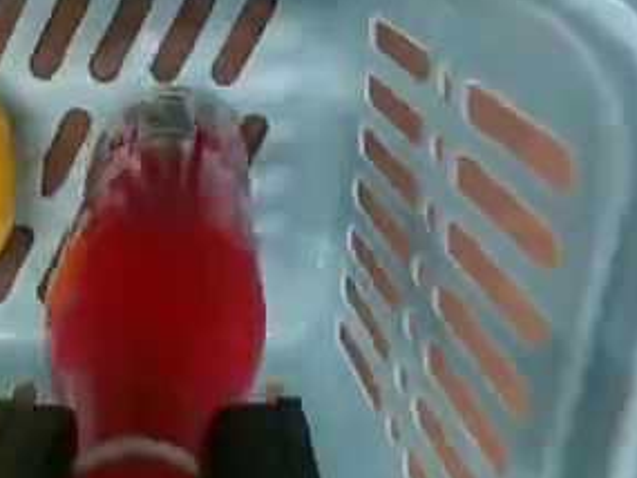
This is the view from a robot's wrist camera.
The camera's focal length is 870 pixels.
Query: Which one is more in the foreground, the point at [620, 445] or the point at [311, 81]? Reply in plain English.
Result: Going with the point at [620, 445].
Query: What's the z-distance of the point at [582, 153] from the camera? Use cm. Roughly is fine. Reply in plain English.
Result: The point at [582, 153] sits about 18 centimeters away.
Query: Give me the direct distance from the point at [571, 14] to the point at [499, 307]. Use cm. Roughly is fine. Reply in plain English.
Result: Roughly 9 centimeters in a straight line.
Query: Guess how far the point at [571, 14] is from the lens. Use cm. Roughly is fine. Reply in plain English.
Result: The depth is 14 centimeters.
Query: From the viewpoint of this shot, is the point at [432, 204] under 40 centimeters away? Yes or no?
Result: Yes.
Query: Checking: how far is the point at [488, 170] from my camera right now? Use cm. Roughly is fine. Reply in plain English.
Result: I'd say 22 centimeters.
